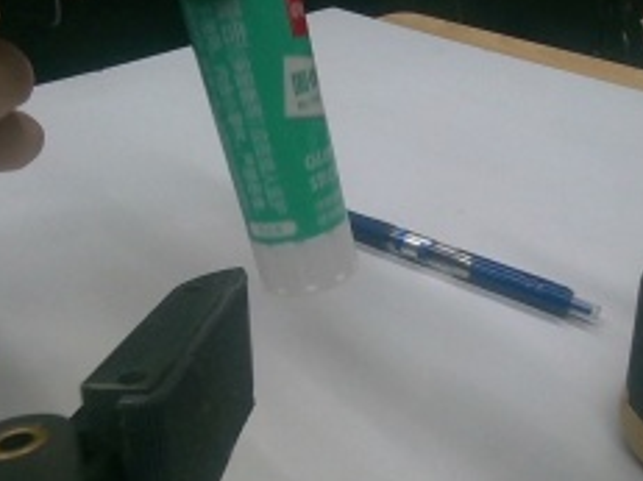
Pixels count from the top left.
Taking 40 centimetres as the threshold, is the surface at (x=313, y=357) beyond it from the camera? Reply YES or NO.
=> NO
Taking 50 centimetres as the threshold, is the blue pen at (x=471, y=271) beyond it from the camera? Reply YES or NO.
=> NO
Taking 2.9 centimetres as the threshold, is the surface at (x=176, y=426) beyond it from the camera? Reply YES or NO.
=> YES
Taking 6 centimetres as the threshold, is the glue stick at (x=268, y=118) beyond it from the camera? Reply YES or NO.
=> YES
Taking 20 centimetres as the threshold, is the surface at (x=435, y=151) beyond it from the camera? Reply YES or NO.
=> YES
